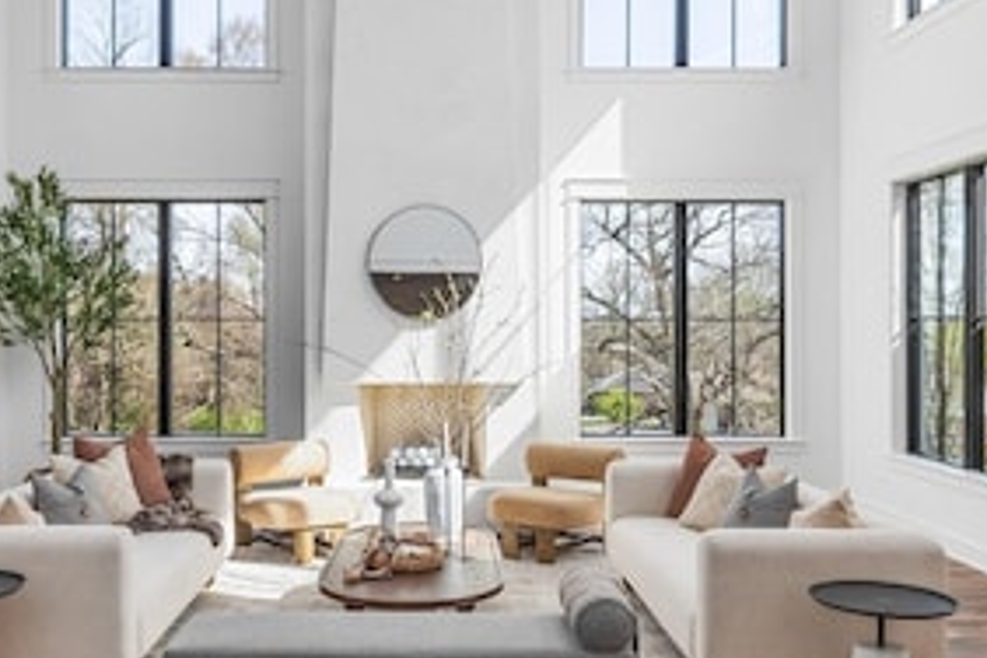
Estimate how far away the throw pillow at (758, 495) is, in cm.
481.2
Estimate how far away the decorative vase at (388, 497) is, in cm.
558.6
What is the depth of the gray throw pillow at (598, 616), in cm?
360.0
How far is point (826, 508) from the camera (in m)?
4.51
